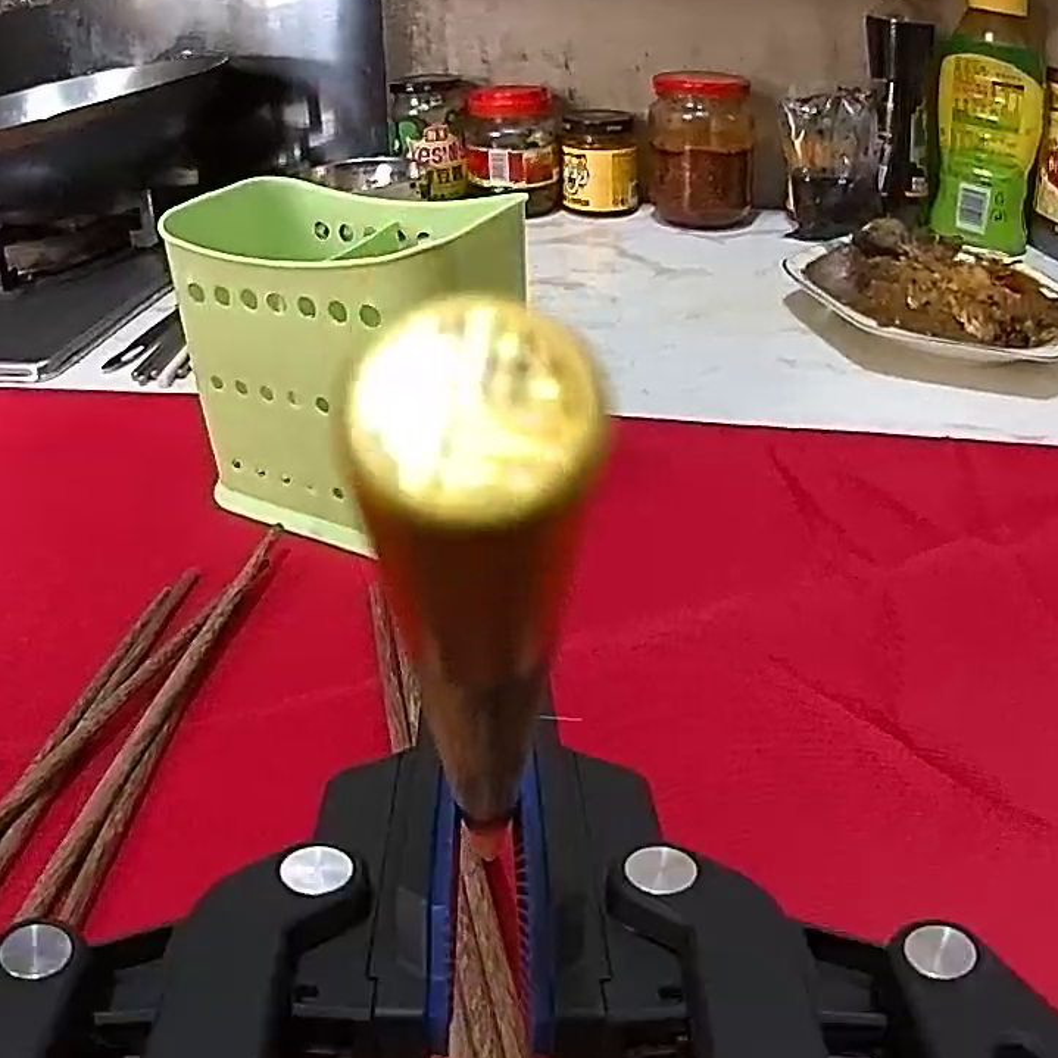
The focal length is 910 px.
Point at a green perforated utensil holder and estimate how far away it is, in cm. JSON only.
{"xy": [293, 275], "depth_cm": 32.2}
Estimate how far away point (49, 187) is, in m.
0.634
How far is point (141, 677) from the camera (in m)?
0.308
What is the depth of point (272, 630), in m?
0.338
